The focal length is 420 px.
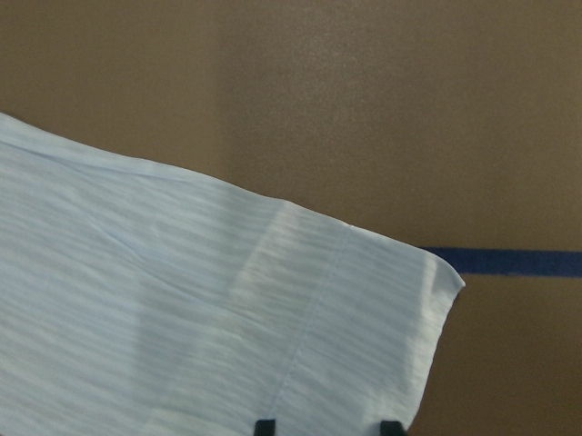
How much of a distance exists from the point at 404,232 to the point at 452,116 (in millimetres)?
53

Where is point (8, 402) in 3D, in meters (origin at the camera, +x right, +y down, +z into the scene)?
(-0.110, 0.072, 0.162)

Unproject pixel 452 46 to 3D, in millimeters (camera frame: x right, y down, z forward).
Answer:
(68, -73, 179)

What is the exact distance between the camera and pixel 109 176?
0.576ft

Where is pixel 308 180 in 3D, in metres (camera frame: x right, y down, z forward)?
(0.007, -0.015, 0.172)

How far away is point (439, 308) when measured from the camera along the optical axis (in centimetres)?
16.1

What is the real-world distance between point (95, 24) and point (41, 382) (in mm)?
153

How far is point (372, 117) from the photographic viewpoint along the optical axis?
0.575 ft

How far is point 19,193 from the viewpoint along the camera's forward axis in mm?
176

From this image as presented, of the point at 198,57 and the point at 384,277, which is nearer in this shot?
the point at 384,277

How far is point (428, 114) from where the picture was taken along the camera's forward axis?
0.174 meters

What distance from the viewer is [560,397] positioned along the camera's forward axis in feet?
0.504

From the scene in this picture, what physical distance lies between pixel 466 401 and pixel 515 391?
0.060 ft

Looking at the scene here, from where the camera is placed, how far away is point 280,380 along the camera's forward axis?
0.159m

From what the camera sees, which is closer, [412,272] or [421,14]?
[412,272]

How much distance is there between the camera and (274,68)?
0.181 m

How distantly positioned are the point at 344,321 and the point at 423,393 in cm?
3.9

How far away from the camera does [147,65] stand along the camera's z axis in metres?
0.184

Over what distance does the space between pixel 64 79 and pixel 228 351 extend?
0.137 meters

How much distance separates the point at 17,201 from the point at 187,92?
0.277 ft
